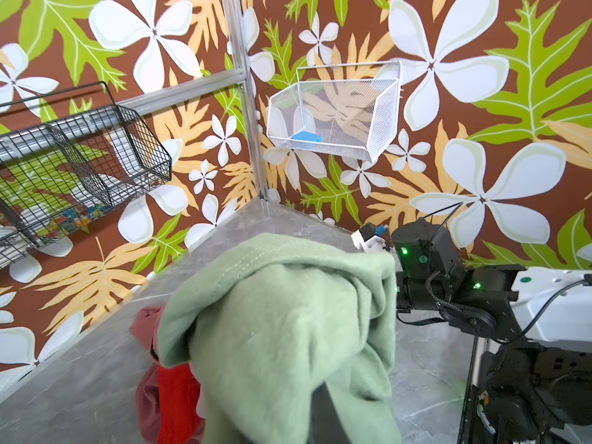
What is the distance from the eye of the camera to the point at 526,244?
1.736ft

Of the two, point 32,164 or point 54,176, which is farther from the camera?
point 54,176

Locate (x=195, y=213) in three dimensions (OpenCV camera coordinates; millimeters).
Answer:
(-309, -25, 761)

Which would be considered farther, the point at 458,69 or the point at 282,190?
the point at 282,190

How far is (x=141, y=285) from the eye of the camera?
673 mm

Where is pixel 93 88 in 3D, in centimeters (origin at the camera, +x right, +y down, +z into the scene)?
(-38.8, -23.9, 46.7)

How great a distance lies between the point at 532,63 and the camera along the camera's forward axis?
15.16 inches

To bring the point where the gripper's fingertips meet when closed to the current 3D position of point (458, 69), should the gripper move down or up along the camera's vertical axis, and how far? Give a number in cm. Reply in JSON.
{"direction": "up", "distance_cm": 30.3}

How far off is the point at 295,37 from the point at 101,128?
0.458m

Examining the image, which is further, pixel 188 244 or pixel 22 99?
pixel 188 244

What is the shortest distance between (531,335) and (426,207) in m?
0.392

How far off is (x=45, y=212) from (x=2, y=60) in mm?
238

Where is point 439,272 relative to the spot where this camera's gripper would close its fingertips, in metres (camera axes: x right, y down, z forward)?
(0.184, 0.010, 0.225)

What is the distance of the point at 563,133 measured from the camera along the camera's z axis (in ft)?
1.331

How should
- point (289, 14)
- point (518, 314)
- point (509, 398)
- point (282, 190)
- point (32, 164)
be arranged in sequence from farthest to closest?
point (282, 190) > point (289, 14) > point (32, 164) > point (509, 398) > point (518, 314)

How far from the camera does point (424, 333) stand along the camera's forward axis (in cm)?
52.4

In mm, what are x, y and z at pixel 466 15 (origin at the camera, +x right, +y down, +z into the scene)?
(273, -311, 399)

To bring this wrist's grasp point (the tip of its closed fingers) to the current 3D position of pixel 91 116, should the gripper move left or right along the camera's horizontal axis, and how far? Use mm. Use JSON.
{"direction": "left", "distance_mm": 381}

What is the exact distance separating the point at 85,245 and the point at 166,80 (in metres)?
0.393

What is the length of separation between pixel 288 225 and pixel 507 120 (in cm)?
56.9

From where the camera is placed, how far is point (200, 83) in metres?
0.629

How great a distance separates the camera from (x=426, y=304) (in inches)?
13.76

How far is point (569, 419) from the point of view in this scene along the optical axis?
11.10 inches

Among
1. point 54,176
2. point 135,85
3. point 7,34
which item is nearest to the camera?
point 7,34

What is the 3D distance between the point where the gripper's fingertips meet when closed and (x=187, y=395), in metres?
0.392

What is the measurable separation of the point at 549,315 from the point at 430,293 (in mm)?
111

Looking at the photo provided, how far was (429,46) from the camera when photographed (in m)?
0.447
